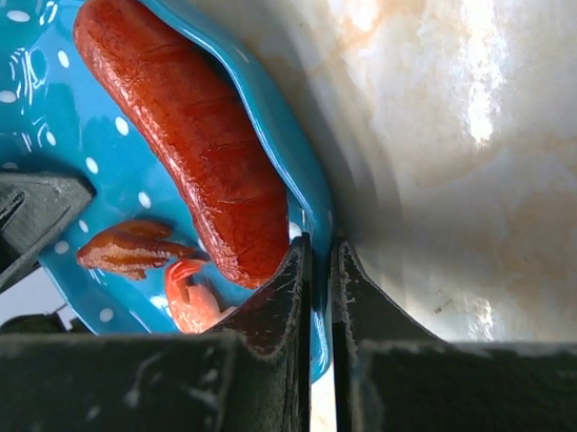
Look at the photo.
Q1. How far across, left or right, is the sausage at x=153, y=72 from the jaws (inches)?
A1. 2.0 inches to the left.

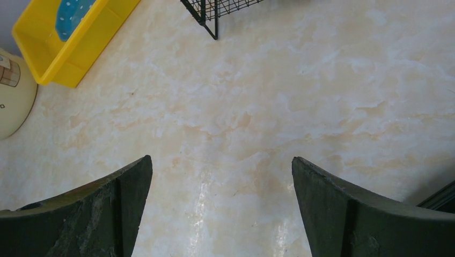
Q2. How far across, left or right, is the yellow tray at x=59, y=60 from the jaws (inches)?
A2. 11.5 inches to the left.

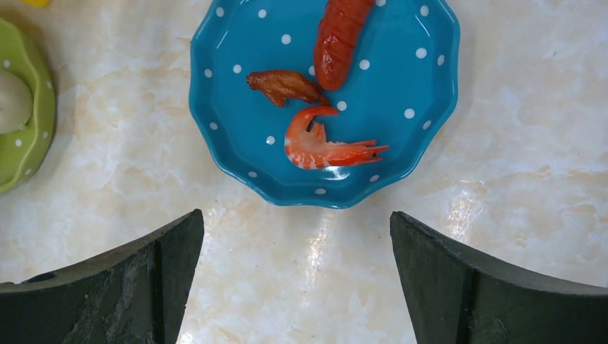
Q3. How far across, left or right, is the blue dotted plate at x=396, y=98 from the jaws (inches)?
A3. 2.8 inches to the right.

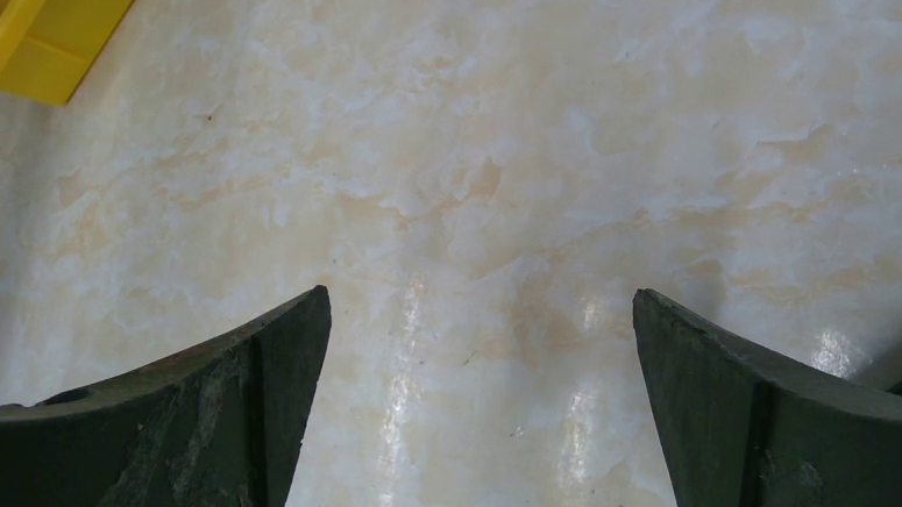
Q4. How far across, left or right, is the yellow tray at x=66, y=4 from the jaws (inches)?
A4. 11.9 inches to the left.

